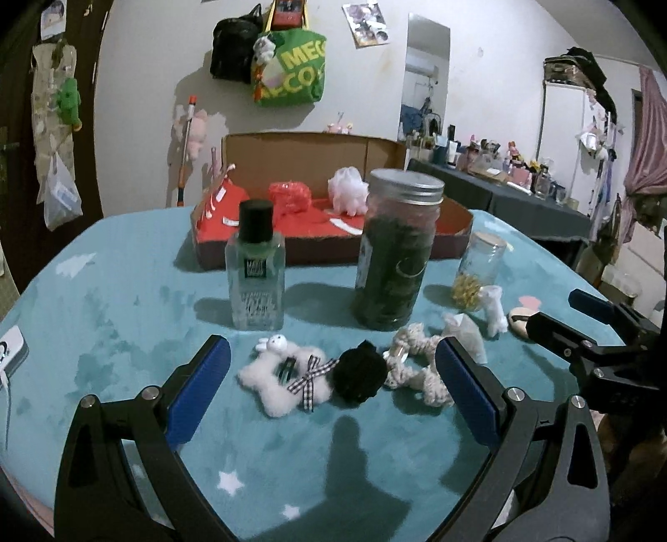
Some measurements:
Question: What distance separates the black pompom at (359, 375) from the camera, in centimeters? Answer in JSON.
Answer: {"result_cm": 14.7}

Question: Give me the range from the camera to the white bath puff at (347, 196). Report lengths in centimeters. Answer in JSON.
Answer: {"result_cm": 42.5}

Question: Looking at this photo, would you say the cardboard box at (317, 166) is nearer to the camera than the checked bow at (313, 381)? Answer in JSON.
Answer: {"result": false}

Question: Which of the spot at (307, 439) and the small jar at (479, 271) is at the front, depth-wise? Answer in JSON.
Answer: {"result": "spot at (307, 439)"}

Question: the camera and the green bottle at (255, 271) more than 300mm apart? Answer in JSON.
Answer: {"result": false}

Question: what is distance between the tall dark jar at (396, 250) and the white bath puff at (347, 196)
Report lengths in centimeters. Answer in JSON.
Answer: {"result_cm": 26.9}

